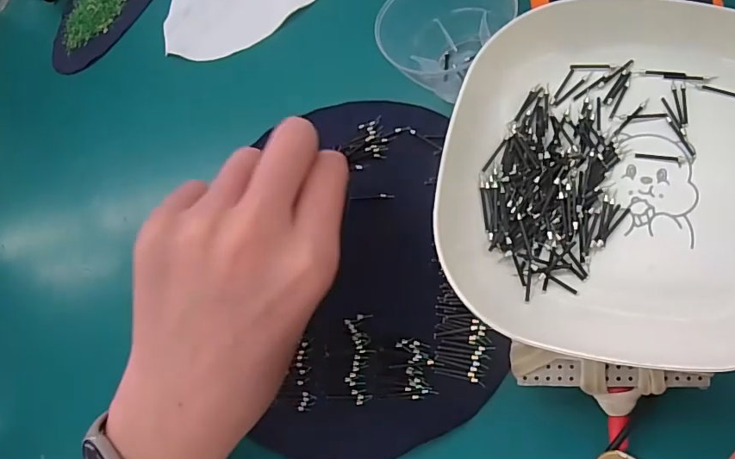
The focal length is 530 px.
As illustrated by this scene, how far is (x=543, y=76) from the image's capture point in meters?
0.215

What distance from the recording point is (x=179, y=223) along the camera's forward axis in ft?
0.626

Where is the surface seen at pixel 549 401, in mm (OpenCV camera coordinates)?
(77, 74, 209)

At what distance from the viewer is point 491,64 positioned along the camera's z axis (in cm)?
20.4

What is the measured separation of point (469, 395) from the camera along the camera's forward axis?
8.72 inches

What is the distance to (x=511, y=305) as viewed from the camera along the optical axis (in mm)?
189

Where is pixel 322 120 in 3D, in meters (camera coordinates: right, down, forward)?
(-0.027, -0.061, 0.294)

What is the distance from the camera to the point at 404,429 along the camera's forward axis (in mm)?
229

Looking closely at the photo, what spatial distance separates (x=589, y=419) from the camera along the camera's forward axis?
200 mm

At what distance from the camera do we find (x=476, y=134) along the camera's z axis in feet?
0.675

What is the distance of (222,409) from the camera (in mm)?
197
